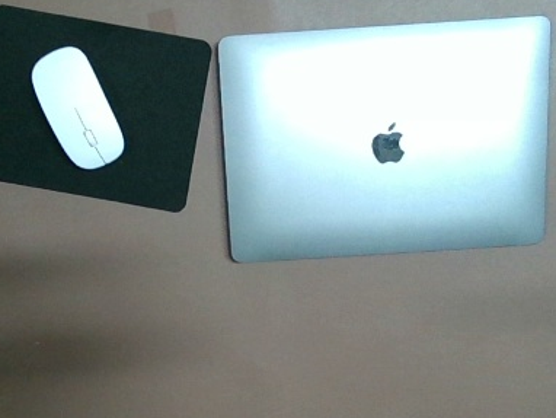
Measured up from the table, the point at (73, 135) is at 0.02 m.
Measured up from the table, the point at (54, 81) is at 0.02 m.
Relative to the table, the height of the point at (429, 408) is 0.00 m.
